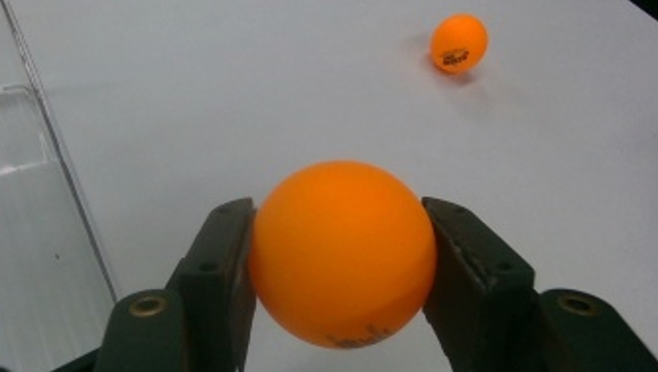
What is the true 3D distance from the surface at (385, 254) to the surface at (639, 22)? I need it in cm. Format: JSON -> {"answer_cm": 53}
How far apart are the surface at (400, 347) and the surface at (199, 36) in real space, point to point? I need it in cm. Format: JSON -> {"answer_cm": 23}
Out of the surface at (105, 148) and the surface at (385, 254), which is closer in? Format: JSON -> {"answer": "surface at (385, 254)"}
